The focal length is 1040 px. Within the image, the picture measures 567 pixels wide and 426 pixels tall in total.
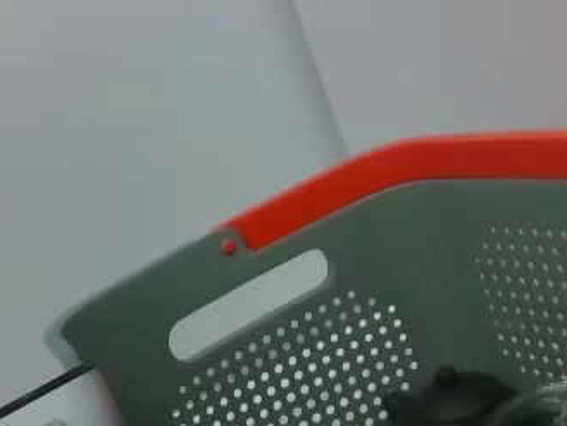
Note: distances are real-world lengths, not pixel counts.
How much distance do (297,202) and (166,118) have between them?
25.0 cm

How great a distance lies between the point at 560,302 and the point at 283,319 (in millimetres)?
157

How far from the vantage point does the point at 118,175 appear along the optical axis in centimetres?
83.0

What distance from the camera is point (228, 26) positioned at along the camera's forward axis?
2.758 feet

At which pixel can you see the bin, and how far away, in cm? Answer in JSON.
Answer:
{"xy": [350, 363], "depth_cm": 63.8}

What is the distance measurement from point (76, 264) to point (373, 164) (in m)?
0.305

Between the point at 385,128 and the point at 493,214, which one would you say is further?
the point at 385,128

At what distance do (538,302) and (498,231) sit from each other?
43 mm

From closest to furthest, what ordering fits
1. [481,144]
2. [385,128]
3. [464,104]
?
1. [481,144]
2. [464,104]
3. [385,128]

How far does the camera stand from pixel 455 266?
0.624 metres

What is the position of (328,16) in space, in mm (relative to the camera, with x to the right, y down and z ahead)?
(33, -147, 802)

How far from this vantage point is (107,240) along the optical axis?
2.745 feet

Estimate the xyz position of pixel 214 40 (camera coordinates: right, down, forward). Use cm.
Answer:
(-5.5, -13.7, 83.9)

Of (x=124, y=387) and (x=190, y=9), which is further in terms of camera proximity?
(x=190, y=9)

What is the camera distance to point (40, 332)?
829mm

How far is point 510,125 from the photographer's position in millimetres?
674

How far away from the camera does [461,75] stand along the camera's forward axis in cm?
69.6

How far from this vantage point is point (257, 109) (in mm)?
863
